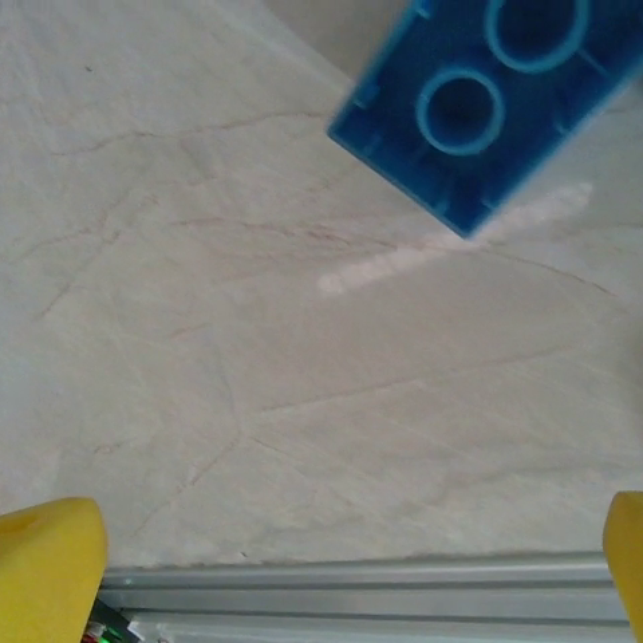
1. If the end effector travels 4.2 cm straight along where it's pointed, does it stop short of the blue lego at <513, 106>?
no
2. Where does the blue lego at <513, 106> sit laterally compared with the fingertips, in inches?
Roughly 1 in right for the blue lego at <513, 106>.
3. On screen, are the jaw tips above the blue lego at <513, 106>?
No.
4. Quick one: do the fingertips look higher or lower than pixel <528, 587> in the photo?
In the photo, the fingertips appear higher than pixel <528, 587>.
